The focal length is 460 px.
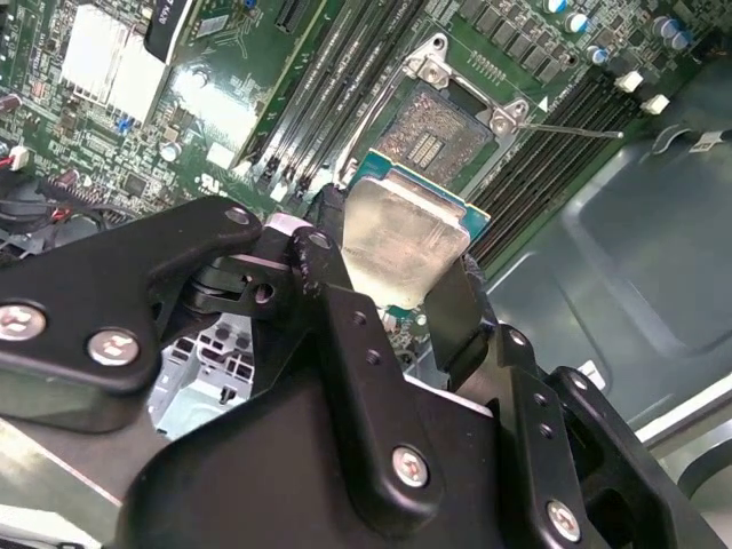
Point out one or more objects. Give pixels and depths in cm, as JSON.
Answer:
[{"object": "cpu", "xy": [402, 233], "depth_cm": 14.5}]

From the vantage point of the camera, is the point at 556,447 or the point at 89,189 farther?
the point at 89,189

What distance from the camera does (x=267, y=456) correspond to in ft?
0.20

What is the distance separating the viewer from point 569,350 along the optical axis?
21.9 cm

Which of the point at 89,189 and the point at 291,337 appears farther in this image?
the point at 89,189

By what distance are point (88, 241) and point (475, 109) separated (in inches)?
8.37

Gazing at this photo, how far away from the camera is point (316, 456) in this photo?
6.4 cm

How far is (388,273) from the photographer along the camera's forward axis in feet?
0.51

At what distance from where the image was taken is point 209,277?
0.10 meters

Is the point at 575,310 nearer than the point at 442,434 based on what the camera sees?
No

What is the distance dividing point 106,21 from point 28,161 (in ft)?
0.34

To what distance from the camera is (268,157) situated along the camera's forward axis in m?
0.26

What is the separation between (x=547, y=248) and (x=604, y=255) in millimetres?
43

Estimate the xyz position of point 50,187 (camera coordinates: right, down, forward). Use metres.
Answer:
(-0.186, -0.051, 0.267)

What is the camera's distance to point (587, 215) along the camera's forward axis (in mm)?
258

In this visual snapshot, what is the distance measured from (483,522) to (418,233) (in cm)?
9.2

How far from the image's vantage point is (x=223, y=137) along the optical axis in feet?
0.83

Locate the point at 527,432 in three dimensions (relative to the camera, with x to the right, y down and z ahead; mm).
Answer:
(30, 29, 82)
